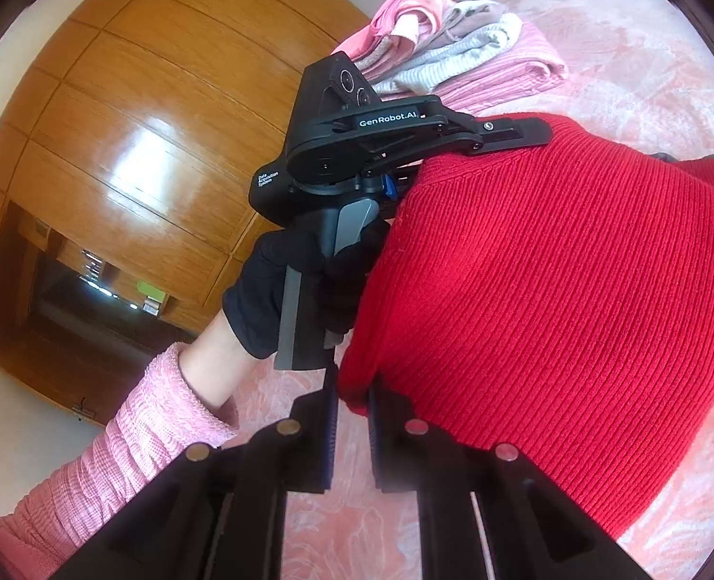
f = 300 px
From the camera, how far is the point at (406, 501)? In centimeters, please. 19.4
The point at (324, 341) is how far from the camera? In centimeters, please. 18.3
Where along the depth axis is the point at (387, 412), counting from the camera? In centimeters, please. 8.9
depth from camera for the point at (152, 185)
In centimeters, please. 122.9
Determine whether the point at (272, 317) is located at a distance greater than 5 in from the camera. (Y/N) Y
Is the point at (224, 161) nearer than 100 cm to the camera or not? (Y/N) N
